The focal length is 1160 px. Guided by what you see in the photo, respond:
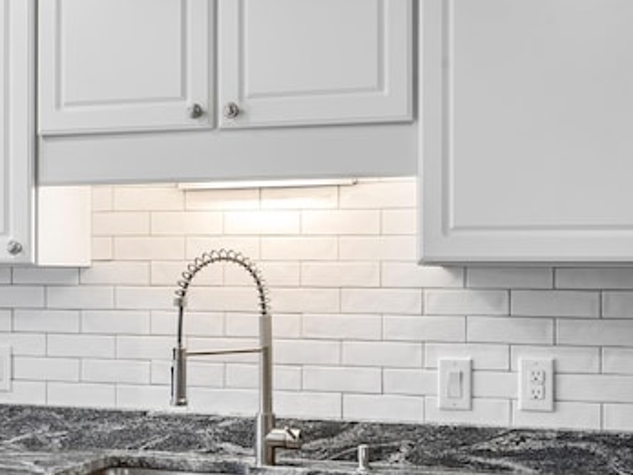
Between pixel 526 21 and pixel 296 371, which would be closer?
pixel 526 21

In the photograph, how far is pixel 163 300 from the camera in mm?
2902

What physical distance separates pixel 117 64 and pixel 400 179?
709mm

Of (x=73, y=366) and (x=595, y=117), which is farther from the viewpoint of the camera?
(x=73, y=366)

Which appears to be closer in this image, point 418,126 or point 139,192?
point 418,126

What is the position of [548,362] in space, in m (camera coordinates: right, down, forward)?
(0.52, 0.28, 2.65)

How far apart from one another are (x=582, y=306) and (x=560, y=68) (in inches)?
22.8

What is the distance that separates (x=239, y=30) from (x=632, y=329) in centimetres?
108

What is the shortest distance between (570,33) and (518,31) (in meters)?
0.10

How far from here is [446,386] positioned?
2.70 meters

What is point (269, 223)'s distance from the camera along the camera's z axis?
283 centimetres

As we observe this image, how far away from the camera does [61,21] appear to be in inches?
103

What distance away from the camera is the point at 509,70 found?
7.77ft

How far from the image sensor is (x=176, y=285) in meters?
2.89

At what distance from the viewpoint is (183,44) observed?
8.34 ft

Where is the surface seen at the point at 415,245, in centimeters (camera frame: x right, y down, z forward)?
(23, 2, 274)

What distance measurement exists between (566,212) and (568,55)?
31 cm

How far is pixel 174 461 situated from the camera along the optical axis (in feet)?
9.19

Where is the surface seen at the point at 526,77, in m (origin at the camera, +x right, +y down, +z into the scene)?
(0.41, -0.31, 2.36)

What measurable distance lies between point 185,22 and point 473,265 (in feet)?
2.67

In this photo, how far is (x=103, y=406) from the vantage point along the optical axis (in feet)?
9.62
